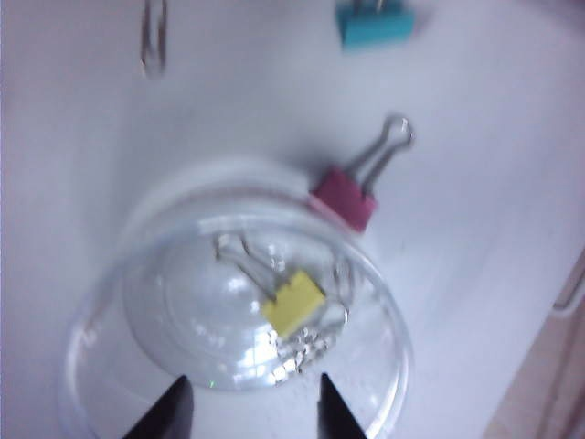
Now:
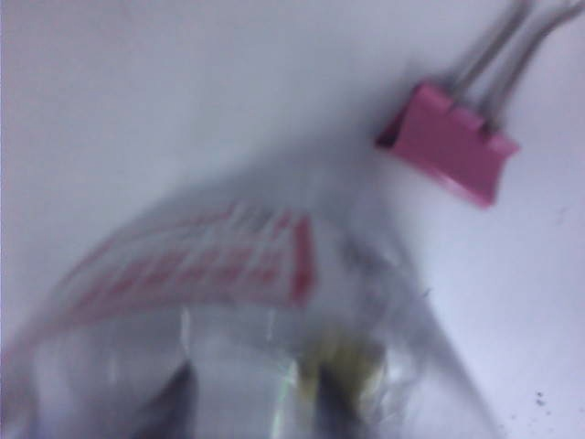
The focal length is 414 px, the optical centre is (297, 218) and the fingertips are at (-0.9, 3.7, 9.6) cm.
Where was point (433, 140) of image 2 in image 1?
[337, 196]
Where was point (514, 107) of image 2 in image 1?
[377, 185]
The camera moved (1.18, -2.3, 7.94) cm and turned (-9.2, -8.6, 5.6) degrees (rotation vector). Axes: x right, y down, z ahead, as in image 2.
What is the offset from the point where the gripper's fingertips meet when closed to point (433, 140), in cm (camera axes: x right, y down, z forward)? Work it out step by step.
In image 1: (337, 196)
Lens distortion: small
With the camera's turn undone = (337, 196) rotated by (9.2, 8.6, -5.6) degrees = (397, 119)
Shift in x = 397 − 433 = -36 px
Pixels from centre = 397 − 297 = 100 px
Depth = (focal length × move right − pixels from centre × move ahead) / shift = (414 × 1.18 − 100 × 7.94) / (-36) = (488.52 − 794) / (-36) = -305.48 / (-36) = 8.5 cm
Right of the camera = (x − centre x) × depth / focal length = (433 − 297) × 8.5 / 414 = 2.8 cm
Down from the camera = (y − centre y) × depth / focal length = (140 − 218) × 8.5 / 414 = -1.6 cm
From the fingertips = (right, down, depth) − fingertips = (2.8, -1.6, 8.5) − (-0.9, 3.7, 9.6) = (3.7, -5.3, -1.1) cm
Between the fingers? no
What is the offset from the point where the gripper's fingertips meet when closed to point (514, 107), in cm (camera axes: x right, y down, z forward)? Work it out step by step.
In image 1: (377, 185)
Lens distortion: small
With the camera's turn undone = (377, 185) rotated by (9.2, 8.6, -5.6) degrees = (440, 102)
Shift in x = 440 − 514 = -74 px
Pixels from centre = 440 − 297 = 143 px
Depth = (focal length × move right − pixels from centre × move ahead) / shift = (414 × 1.18 − 143 × 7.94) / (-74) = (488.52 − 1135.42) / (-74) = -646.9 / (-74) = 8.7 cm
Right of the camera = (x − centre x) × depth / focal length = (514 − 297) × 8.7 / 414 = 4.6 cm
Down from the camera = (y − centre y) × depth / focal length = (107 − 218) × 8.7 / 414 = -2.3 cm
From the fingertips = (right, down, depth) − fingertips = (4.6, -2.3, 8.7) − (-0.9, 3.7, 9.6) = (5.5, -6.0, -0.9) cm
Between the fingers? no
